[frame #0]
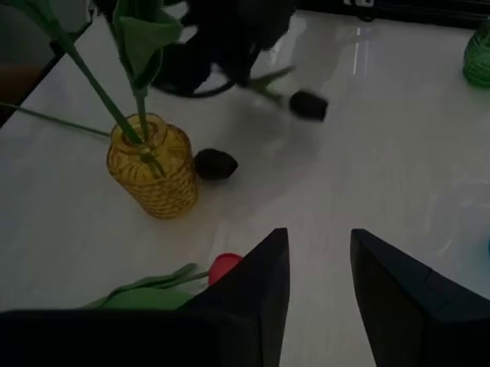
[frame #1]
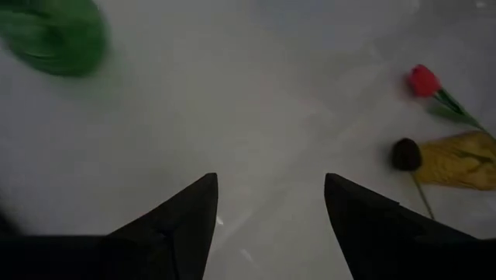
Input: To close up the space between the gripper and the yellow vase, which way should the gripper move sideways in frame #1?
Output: right
